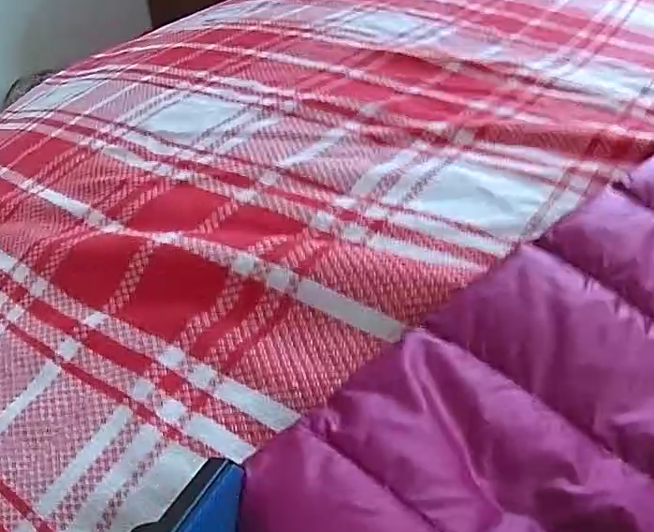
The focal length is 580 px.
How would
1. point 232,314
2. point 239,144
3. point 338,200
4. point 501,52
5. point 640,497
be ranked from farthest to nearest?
1. point 501,52
2. point 239,144
3. point 338,200
4. point 232,314
5. point 640,497

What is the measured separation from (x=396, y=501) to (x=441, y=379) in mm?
36

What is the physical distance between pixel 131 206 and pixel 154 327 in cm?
7.2

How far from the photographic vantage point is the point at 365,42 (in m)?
0.348

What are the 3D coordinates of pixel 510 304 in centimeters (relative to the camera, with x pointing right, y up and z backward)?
(4.9, -1.0, -15.0)

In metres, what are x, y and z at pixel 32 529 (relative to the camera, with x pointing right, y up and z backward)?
(-0.084, -0.066, -0.130)

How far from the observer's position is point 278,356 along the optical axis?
162 mm

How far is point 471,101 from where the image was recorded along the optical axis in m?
0.274

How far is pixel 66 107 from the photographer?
13.17 inches

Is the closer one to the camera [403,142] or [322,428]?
[322,428]

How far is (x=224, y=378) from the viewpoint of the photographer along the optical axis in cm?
16.0

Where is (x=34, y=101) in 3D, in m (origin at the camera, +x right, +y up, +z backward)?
(-0.215, 0.114, -0.365)

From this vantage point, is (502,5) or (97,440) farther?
(502,5)

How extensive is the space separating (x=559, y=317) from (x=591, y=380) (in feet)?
0.068

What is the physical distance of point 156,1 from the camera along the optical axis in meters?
1.774

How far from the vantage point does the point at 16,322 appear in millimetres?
191

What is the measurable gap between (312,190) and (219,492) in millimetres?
136

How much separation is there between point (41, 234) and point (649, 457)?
0.768ft

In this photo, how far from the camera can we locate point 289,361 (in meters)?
0.161

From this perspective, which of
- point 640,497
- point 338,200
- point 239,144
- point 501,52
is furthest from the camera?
point 501,52

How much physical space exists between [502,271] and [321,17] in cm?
30.7

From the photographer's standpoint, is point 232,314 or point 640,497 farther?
point 232,314

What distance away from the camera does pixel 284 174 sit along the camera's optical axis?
9.16 inches
